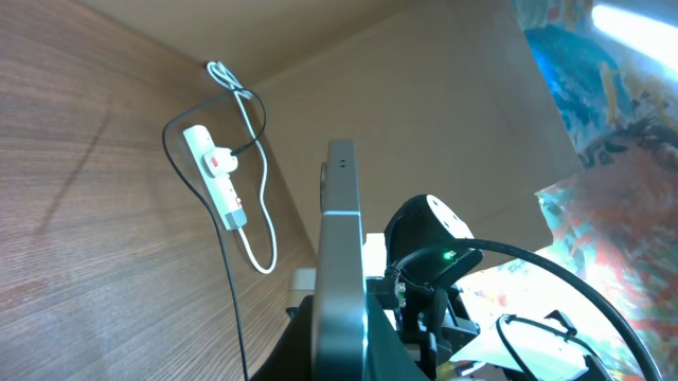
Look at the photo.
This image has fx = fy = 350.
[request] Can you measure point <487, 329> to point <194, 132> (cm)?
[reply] 55.4
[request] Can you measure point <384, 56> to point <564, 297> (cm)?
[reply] 221.5
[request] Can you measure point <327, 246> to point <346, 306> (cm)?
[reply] 1.6
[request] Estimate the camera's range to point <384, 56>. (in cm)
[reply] 96.6
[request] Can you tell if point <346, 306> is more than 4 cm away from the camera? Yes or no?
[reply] yes
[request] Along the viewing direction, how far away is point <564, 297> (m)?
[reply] 2.296
